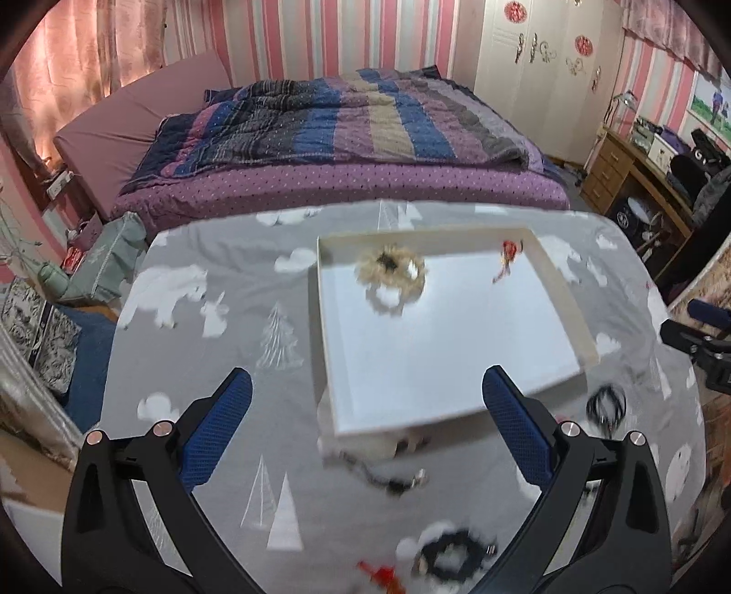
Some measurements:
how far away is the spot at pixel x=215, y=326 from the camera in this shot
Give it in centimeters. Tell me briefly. About 30.9 cm from the camera.
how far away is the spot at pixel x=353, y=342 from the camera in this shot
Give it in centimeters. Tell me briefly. About 30.5 cm from the camera.
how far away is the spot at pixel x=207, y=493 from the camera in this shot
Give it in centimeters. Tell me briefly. About 19.6 cm from the camera.
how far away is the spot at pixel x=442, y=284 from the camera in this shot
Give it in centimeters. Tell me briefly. About 35.3 cm from the camera.
